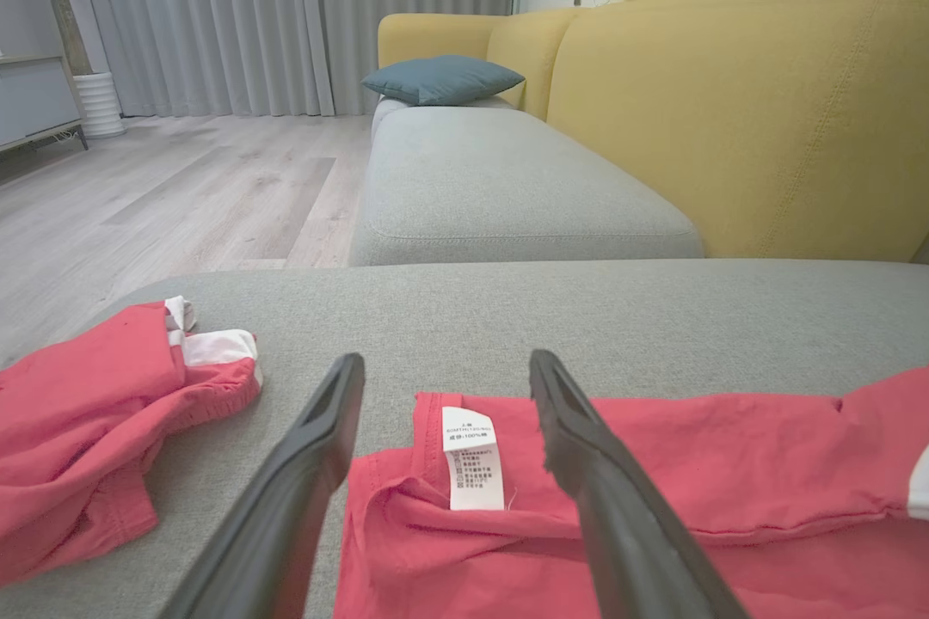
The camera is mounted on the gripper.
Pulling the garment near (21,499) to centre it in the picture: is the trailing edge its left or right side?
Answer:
left
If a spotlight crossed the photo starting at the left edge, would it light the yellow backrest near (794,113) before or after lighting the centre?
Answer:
after
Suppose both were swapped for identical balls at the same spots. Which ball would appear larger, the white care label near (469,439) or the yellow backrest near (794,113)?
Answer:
the white care label
